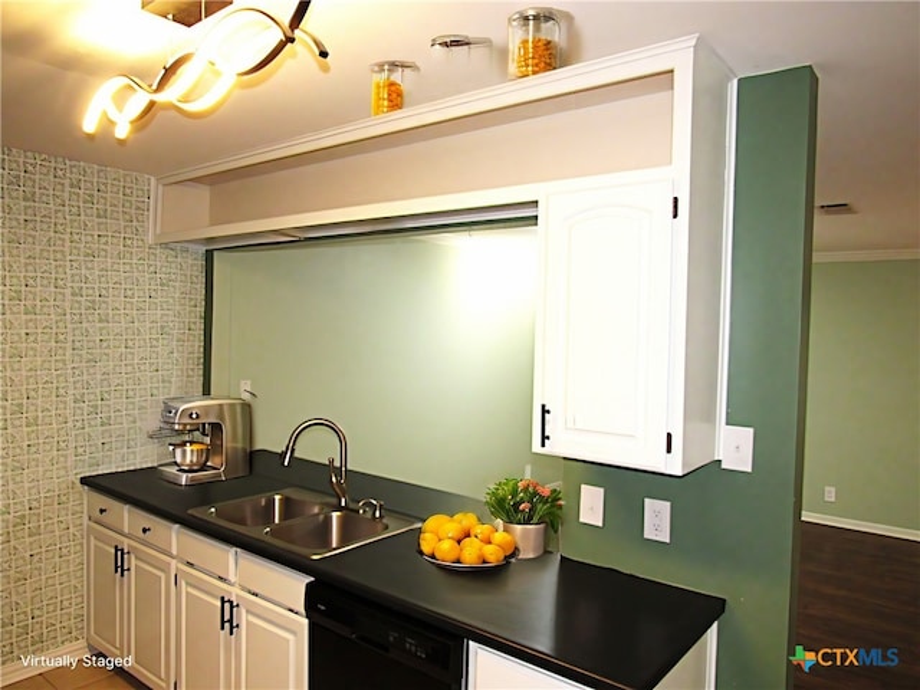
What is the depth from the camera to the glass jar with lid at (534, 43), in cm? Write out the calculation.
Edge pixels: (533, 8), (533, 75)
Real span across the view ≈ 16.5 cm
Span in the image = 75 - 8 = 67 px
Focal length ≈ 690 px
Distance = focal length * real span / span in the image = 690 * 16.5 / 67 = 169.9 cm
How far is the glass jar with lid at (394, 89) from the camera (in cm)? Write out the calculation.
Edge pixels: (394, 60), (394, 111)
Real span across the view ≈ 14.9 cm
Span in the image = 111 - 60 = 51 px
Distance = focal length * real span / span in the image = 690 * 14.9 / 51 = 201.6 cm
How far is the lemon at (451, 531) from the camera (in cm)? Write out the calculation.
Edge pixels: (438, 530), (469, 530)
Real span across the view ≈ 10.5 cm
Span in the image = 469 - 438 = 31 px
Distance = focal length * real span / span in the image = 690 * 10.5 / 31 = 233.7 cm
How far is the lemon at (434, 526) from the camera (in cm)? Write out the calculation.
Edge pixels: (421, 532), (451, 518)
Real span across the view ≈ 11.4 cm
Span in the image = sqrt((451 - 421)^2 + (532 - 518)^2) = 33 px
Distance = focal length * real span / span in the image = 690 * 11.4 / 33 = 238.4 cm
